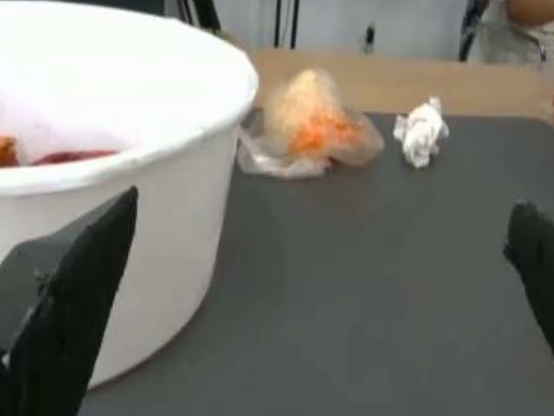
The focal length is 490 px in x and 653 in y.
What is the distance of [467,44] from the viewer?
230.2cm

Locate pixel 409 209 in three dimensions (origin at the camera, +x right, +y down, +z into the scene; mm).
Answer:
(106, 1, 388)

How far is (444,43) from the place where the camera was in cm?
345.4

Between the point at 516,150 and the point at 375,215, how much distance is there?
0.242 metres

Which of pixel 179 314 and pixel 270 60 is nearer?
pixel 179 314

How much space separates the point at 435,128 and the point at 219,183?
28.0cm

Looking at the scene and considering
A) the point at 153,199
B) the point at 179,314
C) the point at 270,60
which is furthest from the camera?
the point at 270,60

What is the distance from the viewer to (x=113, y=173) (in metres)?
0.167

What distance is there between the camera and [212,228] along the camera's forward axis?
248mm

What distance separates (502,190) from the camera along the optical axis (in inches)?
17.04

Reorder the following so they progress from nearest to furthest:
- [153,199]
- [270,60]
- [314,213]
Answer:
[153,199] → [314,213] → [270,60]

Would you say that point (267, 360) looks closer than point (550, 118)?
Yes

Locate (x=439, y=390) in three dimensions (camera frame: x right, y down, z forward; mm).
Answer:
(82, 69, 242)

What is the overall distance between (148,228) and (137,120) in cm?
15.5

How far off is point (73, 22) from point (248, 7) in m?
2.746

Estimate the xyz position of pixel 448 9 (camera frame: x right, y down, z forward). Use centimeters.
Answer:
(119.3, -103.4, 338.2)

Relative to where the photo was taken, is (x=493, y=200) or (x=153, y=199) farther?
(x=493, y=200)

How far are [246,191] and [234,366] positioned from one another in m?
0.151

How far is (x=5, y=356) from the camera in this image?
7.6 centimetres

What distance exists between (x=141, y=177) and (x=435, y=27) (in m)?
3.545

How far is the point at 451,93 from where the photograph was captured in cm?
67.2

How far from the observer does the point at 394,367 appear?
0.823 feet

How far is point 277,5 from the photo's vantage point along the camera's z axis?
274.9 cm
